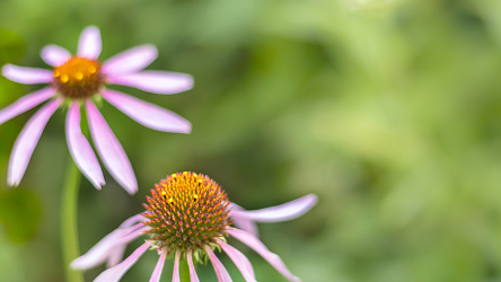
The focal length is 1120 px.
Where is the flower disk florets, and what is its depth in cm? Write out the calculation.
Pixel: (186, 212)
Endpoints: (144, 223), (227, 200)
Apparent size = sqrt((227 - 144)^2 + (223 - 200)^2) = 86 px
Actual size ≈ 3.1 cm
Distance from the camera = focal length * actual size / apparent size = 1120 * 3.1 / 86 = 40.4 cm
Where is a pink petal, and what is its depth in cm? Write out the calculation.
Pixel: (111, 149)
Endpoints: (86, 100), (133, 193)
Apparent size = sqrt((133 - 86)^2 + (193 - 100)^2) = 104 px
Actual size ≈ 3.6 cm
Distance from the camera = focal length * actual size / apparent size = 1120 * 3.6 / 104 = 38.8 cm
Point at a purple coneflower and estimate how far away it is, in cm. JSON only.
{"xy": [87, 89], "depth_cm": 46.8}
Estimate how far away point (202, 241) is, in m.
0.393
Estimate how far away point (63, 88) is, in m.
0.468
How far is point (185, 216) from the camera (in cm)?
40.1
